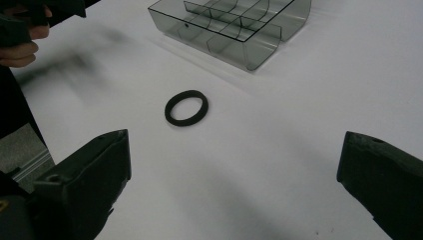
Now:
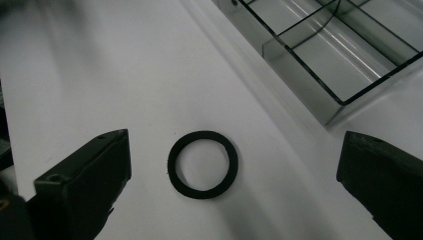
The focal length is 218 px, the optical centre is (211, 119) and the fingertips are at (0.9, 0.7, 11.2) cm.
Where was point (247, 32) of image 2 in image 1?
[198, 42]
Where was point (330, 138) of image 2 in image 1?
[255, 77]
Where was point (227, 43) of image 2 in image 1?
[189, 55]
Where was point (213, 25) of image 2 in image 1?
[179, 49]
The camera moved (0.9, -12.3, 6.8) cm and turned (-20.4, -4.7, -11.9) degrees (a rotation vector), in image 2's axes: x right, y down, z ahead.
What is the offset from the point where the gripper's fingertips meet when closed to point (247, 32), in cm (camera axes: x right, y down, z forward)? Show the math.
Same point in image 1: (198, 42)
Lens distortion: small
Without the rotation = (198, 42) rotated by (20.4, 4.7, 11.9) degrees = (244, -62)
Parallax in y = -62 - 32 = -94 px
Pixels from centre = -62 - 119 = -181 px
Depth = (focal length * move down - pixels from centre * move ahead) / parallax = (218 * (-12.3) - (-181) * 6.8) / (-94) = (-2681.4 - (-1230.8)) / (-94) = -1450.6 / (-94) = 15.4 cm
Right of the camera = (x - centre x) * depth / focal length = (247 - 211) * 15.4 / 218 = 2.5 cm
Down from the camera = (y - centre y) * depth / focal length = (32 - 119) * 15.4 / 218 = -6.1 cm
Offset = (right, down, depth) - fingertips = (2.5, -6.1, 15.4) - (0.9, 0.7, 11.2) = (1.6, -6.8, 4.2) cm
Would the fingertips close on that exact spot? no
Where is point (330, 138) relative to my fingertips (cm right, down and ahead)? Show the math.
Same point in image 1: (255, 77)
Lens distortion: small
Without the rotation = (255, 77) rotated by (20.4, 4.7, 11.9) degrees = (300, -1)
Parallax in y = -1 - 138 = -139 px
Pixels from centre = -1 - 119 = -120 px
Depth = (focal length * move down - pixels from centre * move ahead) / parallax = (218 * (-12.3) - (-120) * 6.8) / (-139) = (-2681.4 - (-816)) / (-139) = -1865.4 / (-139) = 13.4 cm
Right of the camera = (x - centre x) * depth / focal length = (330 - 211) * 13.4 / 218 = 7.3 cm
Down from the camera = (y - centre y) * depth / focal length = (138 - 119) * 13.4 / 218 = 1.2 cm
Offset = (right, down, depth) - fingertips = (7.3, 1.2, 13.4) - (0.9, 0.7, 11.2) = (6.4, 0.5, 2.2) cm
Would the fingertips close on that exact spot? no
